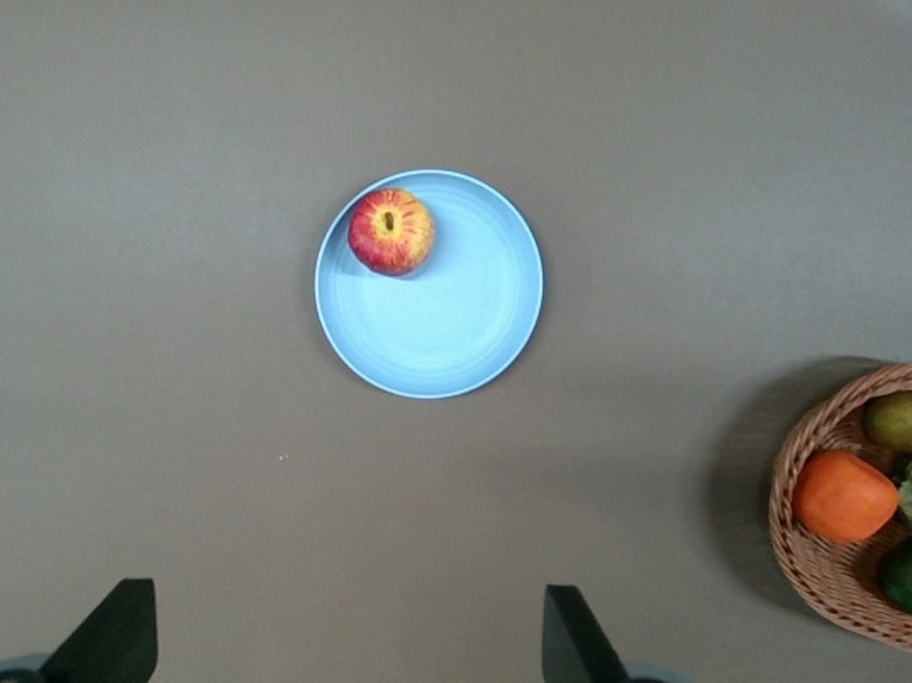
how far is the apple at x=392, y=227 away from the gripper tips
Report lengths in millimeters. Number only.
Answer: 413
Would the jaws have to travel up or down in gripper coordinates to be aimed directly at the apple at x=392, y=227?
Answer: up
